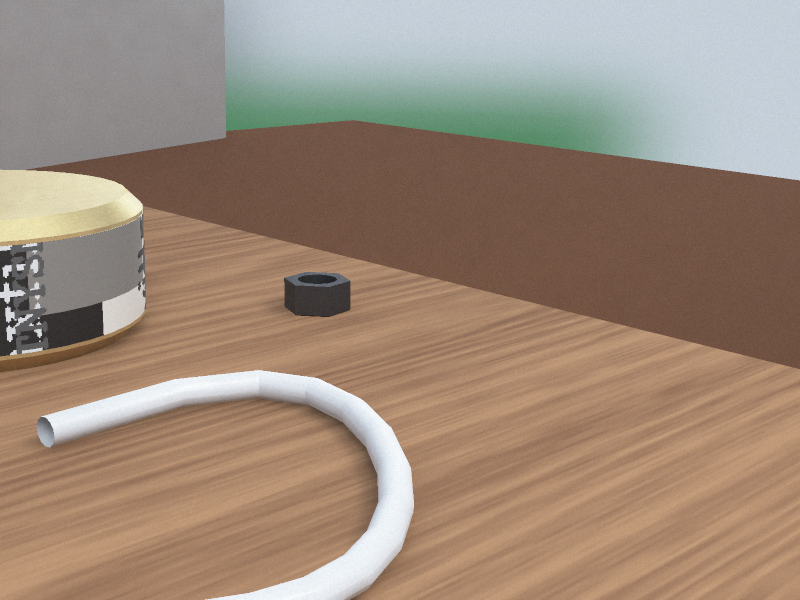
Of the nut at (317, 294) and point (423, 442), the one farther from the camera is the nut at (317, 294).
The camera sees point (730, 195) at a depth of 435.3 centimeters.
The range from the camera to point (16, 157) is 452.4 centimeters.
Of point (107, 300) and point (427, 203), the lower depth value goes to point (107, 300).
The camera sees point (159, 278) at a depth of 36.2 centimeters.
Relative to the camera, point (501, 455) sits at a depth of 23.1 centimeters.
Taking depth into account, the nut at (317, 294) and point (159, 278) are 6.4 centimeters apart.
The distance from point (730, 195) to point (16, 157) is 265.5 centimeters.
